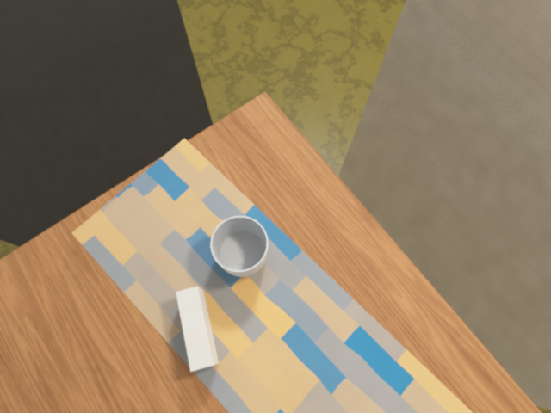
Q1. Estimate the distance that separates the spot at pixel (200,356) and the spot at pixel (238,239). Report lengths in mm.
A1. Roughly 162 mm

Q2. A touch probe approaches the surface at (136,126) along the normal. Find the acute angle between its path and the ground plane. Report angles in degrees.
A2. Roughly 0°

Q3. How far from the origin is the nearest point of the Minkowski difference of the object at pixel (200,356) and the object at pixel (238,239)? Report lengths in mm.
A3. Roughly 38 mm

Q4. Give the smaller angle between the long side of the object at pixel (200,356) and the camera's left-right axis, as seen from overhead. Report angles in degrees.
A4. Roughly 75°

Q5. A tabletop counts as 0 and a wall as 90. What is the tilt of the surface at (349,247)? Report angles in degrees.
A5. Roughly 0°

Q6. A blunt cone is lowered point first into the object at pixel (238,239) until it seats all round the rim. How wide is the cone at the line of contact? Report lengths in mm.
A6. Roughly 69 mm

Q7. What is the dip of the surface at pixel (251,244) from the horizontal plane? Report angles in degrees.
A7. Roughly 0°

